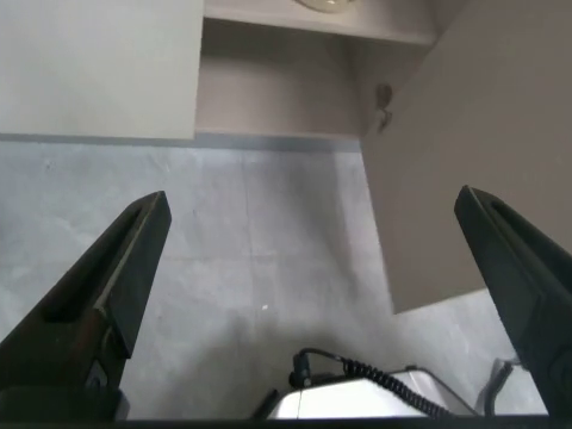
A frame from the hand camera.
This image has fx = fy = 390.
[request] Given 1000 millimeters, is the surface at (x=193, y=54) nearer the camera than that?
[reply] yes
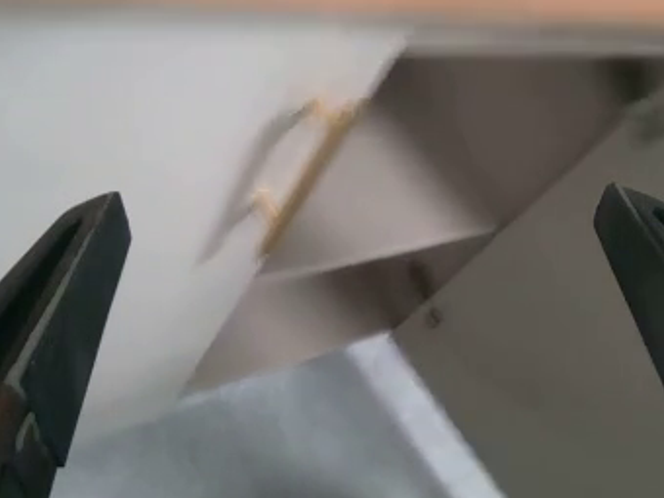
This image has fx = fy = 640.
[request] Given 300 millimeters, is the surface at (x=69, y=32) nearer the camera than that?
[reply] yes
